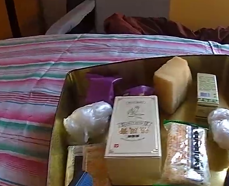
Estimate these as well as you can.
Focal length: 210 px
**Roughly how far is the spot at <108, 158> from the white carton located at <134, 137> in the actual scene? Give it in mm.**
Around 33 mm.

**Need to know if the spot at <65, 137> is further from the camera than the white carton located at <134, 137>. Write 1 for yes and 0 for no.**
1

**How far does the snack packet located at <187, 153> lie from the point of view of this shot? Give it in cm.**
It's roughly 19.5 cm from the lens.

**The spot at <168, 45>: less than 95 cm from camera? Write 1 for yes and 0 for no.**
1

